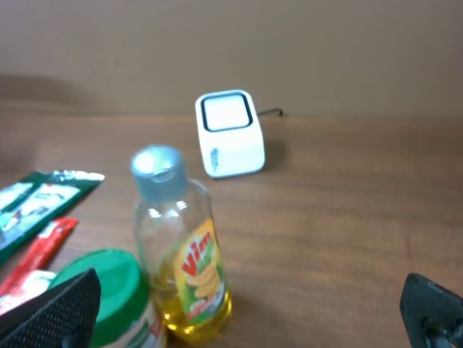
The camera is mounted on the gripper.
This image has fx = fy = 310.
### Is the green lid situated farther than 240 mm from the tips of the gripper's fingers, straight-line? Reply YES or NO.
NO

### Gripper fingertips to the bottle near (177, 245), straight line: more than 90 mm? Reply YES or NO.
YES

